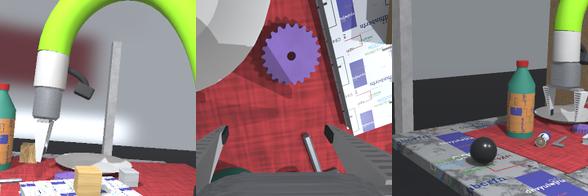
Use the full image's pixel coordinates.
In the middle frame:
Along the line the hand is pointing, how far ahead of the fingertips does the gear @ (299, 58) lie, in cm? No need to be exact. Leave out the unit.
3

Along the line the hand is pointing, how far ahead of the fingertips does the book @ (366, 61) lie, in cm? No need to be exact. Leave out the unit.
3

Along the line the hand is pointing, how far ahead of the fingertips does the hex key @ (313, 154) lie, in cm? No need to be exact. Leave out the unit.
4

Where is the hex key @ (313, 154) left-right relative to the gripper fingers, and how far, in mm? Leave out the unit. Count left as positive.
-46

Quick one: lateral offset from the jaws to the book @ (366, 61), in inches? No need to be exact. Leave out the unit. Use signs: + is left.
-3

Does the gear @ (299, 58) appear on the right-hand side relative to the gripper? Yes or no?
Yes.

